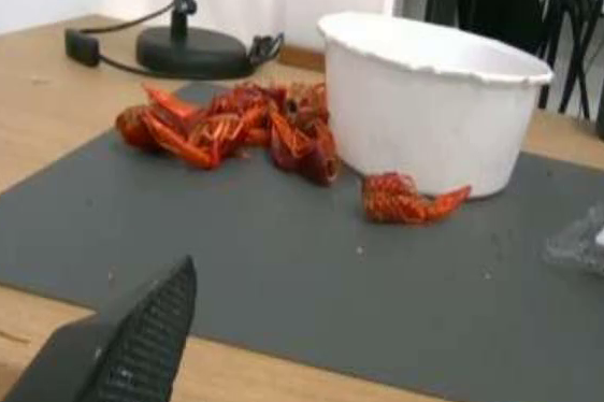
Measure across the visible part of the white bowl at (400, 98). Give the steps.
True span ≈ 18.1 cm
Endpoints: (327, 77), (524, 135)
Span in pixels = √((524 − 327)² + (135 − 77)²) = 205 px
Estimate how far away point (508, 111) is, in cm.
43.9
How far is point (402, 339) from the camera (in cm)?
29.6
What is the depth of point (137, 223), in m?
0.351
